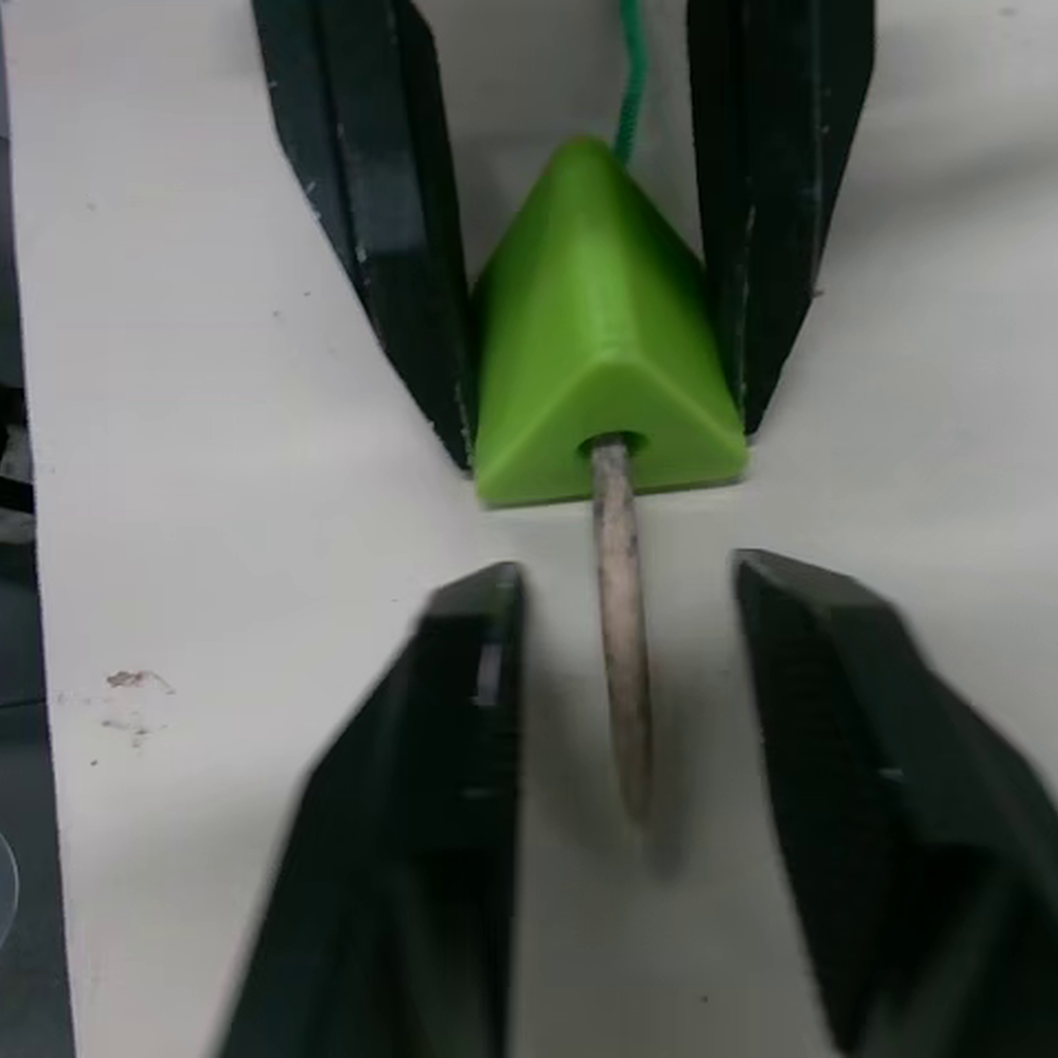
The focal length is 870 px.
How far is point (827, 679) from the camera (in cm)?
7.1
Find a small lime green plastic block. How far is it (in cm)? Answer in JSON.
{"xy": [589, 298], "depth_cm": 8.7}
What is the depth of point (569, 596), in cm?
10.2
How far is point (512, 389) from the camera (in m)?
0.095
